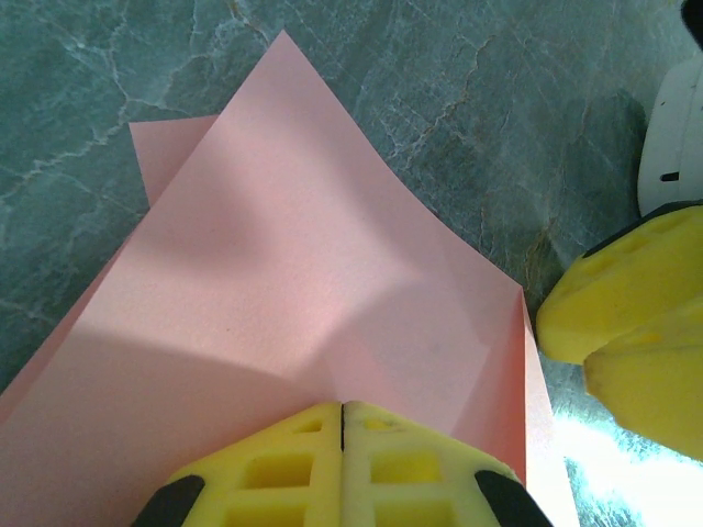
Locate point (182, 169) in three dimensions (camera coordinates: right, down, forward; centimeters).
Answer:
(-3.1, -1.8, 8.1)

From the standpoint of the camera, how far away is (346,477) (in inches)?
2.47

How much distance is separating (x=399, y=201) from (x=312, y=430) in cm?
6.0

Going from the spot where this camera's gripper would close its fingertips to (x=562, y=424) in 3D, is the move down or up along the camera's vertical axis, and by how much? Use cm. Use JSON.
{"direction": "down", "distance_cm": 1.9}

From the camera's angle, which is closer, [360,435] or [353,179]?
[360,435]

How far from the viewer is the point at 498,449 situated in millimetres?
120

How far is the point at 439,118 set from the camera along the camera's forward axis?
125 millimetres

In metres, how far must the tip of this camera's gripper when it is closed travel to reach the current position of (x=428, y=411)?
0.03

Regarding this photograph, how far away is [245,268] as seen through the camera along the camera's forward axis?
8.4 centimetres

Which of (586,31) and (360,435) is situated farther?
(586,31)

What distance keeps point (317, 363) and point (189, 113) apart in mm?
57

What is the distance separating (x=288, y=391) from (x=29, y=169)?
0.196ft

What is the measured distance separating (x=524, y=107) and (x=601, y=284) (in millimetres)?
66

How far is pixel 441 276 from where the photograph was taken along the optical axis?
11.7 centimetres

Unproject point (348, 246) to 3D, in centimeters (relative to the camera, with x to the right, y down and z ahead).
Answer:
(0.1, -0.4, 10.0)

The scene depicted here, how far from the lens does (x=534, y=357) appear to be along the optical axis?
13.6cm

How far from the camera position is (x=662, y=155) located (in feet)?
0.58

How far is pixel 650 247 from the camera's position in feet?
0.42

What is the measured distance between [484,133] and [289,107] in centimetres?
6.9

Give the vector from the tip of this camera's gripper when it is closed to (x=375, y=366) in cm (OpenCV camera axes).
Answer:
(0.6, -1.1, 0.7)

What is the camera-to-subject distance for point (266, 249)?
8.7 centimetres

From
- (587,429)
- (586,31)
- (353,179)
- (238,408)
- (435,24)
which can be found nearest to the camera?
(238,408)

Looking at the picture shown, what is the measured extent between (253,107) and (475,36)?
8.7 cm

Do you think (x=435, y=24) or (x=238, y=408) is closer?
(x=238, y=408)

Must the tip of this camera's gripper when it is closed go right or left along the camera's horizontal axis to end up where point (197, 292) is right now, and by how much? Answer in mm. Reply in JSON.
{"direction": "left", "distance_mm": 28}

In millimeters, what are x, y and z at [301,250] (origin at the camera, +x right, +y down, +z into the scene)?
(-9, -3, 92)

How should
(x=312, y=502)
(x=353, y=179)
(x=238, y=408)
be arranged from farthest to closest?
(x=353, y=179) → (x=238, y=408) → (x=312, y=502)
